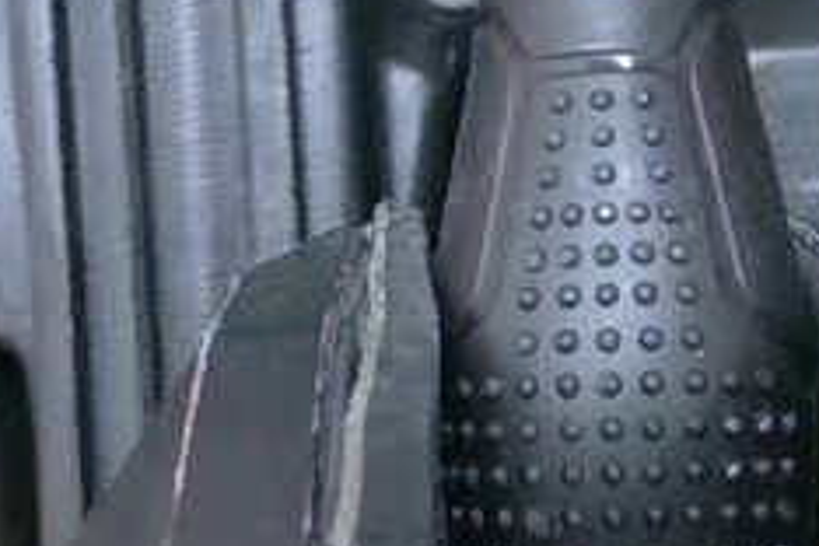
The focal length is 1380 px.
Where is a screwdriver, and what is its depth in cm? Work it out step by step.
Position in the image: (631, 379)
Edges: (454, 177), (776, 171)
Size in pixels = √((776 - 454)² + (177 - 171)²) = 322 px
Actual size ≈ 1.9 cm
Depth = focal length × actual size / size in pixels = 1380 × 1.9 / 322 = 8.1 cm
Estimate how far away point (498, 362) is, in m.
0.079
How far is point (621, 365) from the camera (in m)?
0.078
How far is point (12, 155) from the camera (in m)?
0.109
